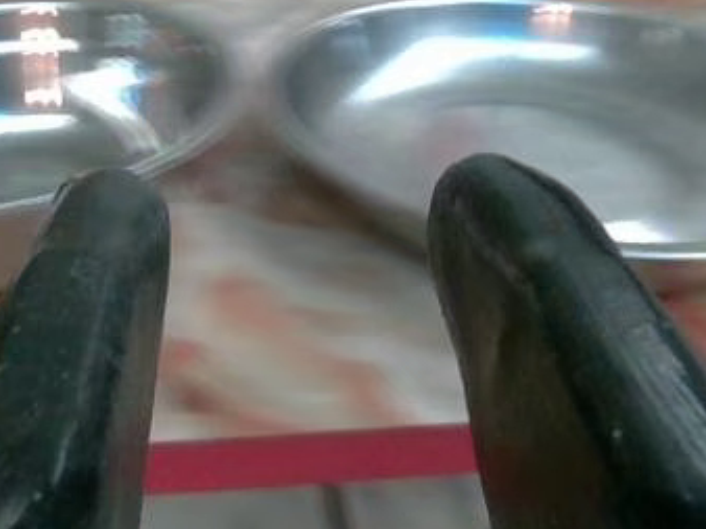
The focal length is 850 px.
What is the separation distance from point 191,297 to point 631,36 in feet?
0.740

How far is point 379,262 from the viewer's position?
264mm

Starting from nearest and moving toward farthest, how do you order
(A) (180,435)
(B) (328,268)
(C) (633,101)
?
(A) (180,435) → (B) (328,268) → (C) (633,101)

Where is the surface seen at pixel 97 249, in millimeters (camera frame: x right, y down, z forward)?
(-23, -1, 74)

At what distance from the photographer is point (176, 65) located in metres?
0.277

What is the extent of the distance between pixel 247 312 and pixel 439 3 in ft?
0.602

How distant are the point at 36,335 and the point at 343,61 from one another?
28.0cm

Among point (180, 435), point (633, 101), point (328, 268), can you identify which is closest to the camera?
point (180, 435)

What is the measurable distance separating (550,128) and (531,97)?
1.03 inches

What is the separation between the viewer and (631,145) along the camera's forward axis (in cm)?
32.9

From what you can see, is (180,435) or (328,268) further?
(328,268)

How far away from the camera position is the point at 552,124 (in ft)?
1.102

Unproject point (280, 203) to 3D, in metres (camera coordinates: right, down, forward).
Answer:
(-0.025, -0.020, 0.283)

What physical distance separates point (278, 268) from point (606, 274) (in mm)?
187

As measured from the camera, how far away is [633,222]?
0.289 meters

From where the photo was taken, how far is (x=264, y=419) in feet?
0.689

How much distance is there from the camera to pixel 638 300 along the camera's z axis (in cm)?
7.4

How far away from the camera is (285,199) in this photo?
286mm

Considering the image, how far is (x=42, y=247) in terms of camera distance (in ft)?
0.246

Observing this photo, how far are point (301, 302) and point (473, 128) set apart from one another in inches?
4.70

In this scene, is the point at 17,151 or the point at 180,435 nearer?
the point at 180,435

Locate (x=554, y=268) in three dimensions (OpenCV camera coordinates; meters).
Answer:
(0.017, 0.000, 0.076)

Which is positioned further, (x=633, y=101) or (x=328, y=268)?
(x=633, y=101)
